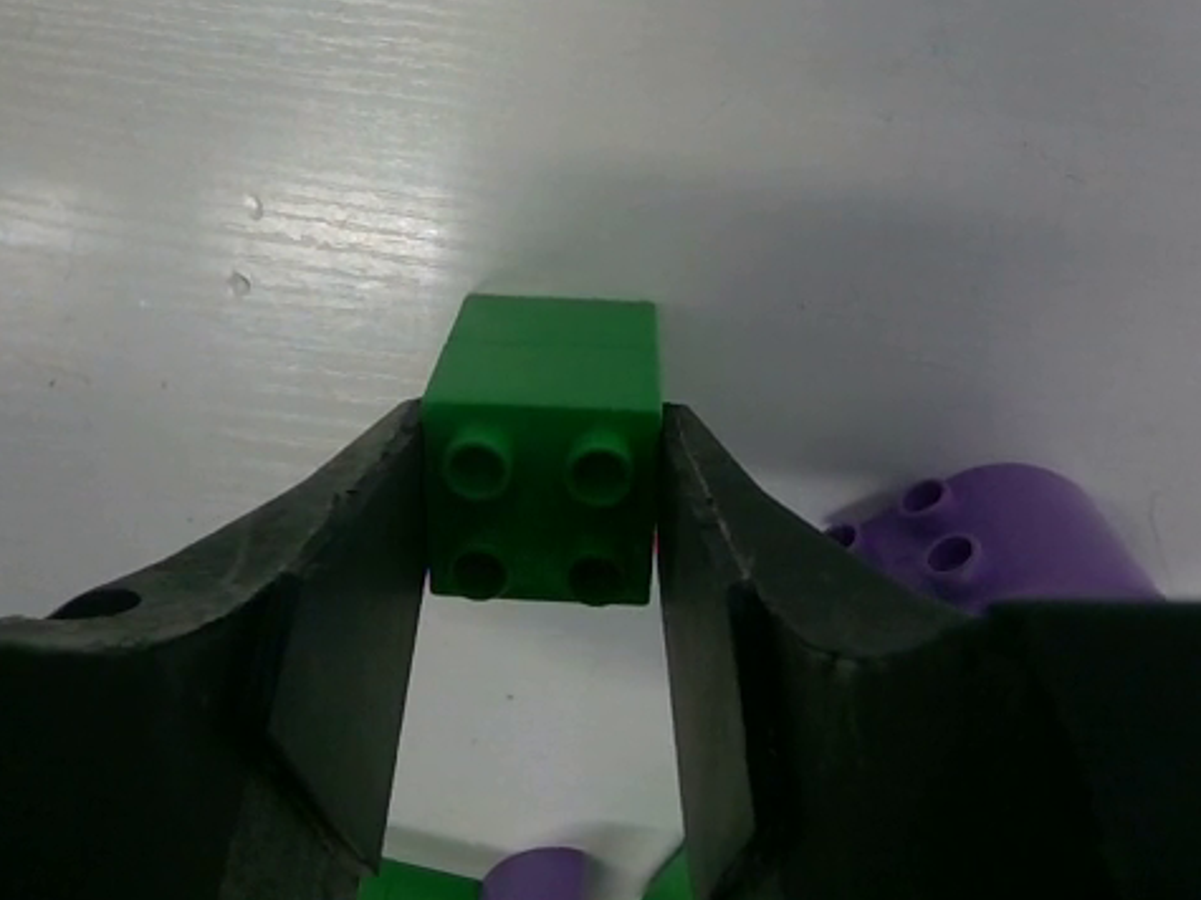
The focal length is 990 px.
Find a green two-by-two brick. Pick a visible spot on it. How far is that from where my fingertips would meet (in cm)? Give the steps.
Where the fingertips would meet: at (542, 429), depth ≈ 14.9 cm
Green two-by-two brick: at (552, 383), depth ≈ 13.8 cm
Ahead = object depth − fingertip depth = 13.8 − 14.9 = -1.1 cm
Right of the fingertips ≈ 0.2 cm
Down from the fingertips ≈ -0.8 cm
Straight-line distance = √(ahead² + right² + down²) = √((-1.1)² + 0.2² + (-0.8)²) = 1.4 cm
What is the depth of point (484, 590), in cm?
14.2
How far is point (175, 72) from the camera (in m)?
0.153
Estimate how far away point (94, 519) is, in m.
0.185
